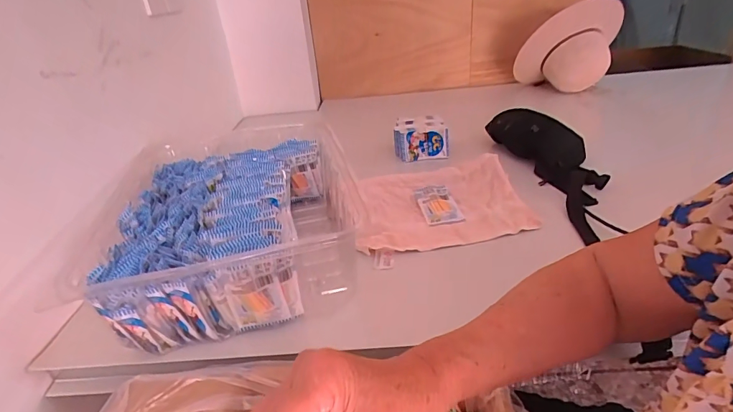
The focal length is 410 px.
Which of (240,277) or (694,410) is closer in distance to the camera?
(694,410)

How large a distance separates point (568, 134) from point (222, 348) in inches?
28.68

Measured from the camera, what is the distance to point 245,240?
0.519m

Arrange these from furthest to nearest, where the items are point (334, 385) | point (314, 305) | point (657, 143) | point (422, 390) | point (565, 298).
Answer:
point (657, 143)
point (314, 305)
point (565, 298)
point (422, 390)
point (334, 385)

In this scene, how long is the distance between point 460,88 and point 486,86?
92 millimetres

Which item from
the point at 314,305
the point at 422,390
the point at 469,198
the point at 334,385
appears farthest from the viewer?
the point at 469,198

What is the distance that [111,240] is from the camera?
552 millimetres

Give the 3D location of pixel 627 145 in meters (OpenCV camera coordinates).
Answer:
(0.936, -0.216, 1.471)

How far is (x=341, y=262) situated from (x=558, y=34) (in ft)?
3.145

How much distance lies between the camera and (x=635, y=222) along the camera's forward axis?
1613 mm

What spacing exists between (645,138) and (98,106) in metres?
1.637

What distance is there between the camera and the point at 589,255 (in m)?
0.347

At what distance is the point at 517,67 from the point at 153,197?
1075mm

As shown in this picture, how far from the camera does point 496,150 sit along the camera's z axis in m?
0.981

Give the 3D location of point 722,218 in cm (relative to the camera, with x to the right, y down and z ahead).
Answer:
(22.3, 0.8, 25.6)

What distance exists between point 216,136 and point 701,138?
169.5 centimetres

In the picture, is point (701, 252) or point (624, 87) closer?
point (701, 252)

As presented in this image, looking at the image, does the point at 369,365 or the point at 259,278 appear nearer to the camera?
the point at 369,365

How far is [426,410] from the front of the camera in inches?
9.64

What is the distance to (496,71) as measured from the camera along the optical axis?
4.806 ft

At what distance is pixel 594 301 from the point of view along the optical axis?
0.327m

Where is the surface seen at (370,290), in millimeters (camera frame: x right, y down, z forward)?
(5, 120, 581)

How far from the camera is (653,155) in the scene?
59.31 inches
